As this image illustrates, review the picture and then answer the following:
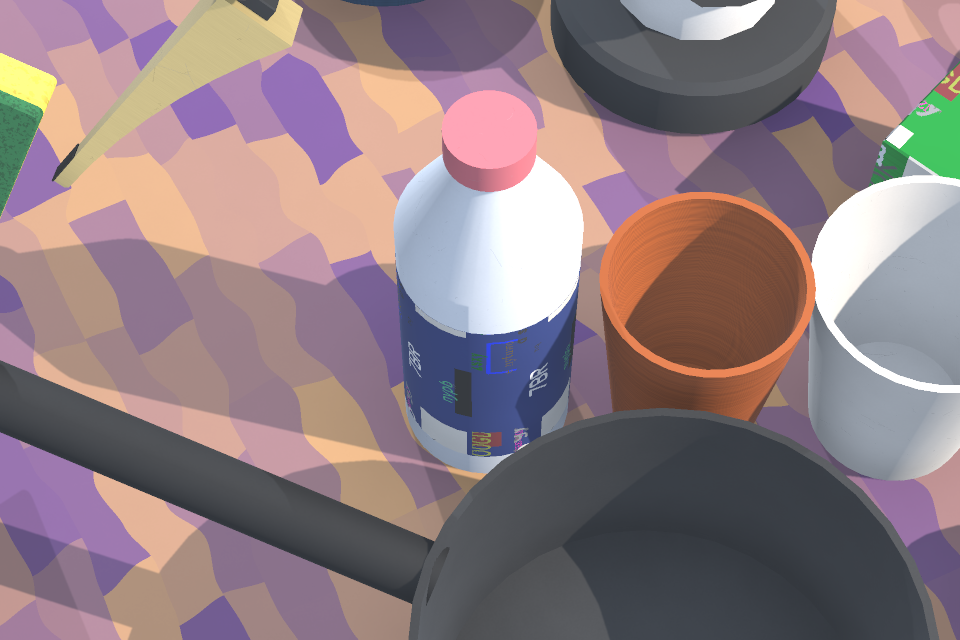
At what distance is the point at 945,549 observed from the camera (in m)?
0.75

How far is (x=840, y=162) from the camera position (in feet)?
2.75

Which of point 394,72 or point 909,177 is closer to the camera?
point 909,177

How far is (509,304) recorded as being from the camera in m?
0.65

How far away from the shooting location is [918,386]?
67.3 centimetres

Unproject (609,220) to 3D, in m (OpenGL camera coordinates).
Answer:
(0.054, 0.041, -0.823)

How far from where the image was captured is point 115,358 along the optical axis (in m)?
0.79

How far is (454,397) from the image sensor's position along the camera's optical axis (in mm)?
715

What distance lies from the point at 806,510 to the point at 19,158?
0.31m

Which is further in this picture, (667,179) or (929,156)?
(667,179)

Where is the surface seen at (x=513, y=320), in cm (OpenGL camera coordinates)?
(1.1, 0.0, -66.4)

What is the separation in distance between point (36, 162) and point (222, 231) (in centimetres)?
8.8

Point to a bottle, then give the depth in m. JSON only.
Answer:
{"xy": [487, 287], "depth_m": 0.650}

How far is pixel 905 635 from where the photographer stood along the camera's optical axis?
0.66 metres

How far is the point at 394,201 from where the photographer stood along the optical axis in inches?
32.58

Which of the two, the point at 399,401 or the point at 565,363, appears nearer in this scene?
the point at 565,363

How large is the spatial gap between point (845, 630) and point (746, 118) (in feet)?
0.76

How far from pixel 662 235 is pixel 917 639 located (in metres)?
0.17
